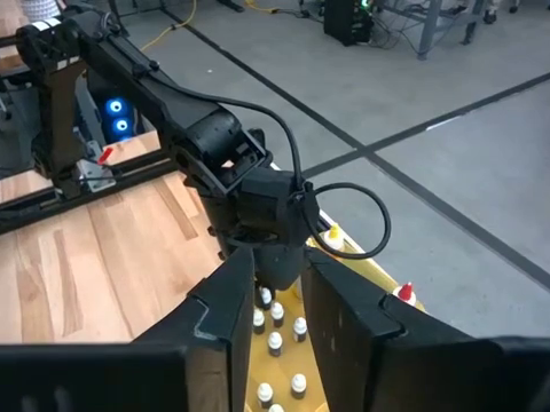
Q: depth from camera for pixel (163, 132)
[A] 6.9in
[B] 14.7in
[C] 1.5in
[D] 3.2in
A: [B]
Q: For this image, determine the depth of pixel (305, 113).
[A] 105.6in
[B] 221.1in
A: [A]
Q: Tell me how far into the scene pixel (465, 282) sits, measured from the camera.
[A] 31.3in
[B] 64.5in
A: [B]
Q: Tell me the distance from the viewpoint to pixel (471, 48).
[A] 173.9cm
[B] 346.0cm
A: [B]
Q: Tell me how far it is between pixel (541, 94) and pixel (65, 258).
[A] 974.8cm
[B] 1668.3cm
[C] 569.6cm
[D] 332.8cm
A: [D]
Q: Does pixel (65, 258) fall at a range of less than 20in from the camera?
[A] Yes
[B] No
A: [B]
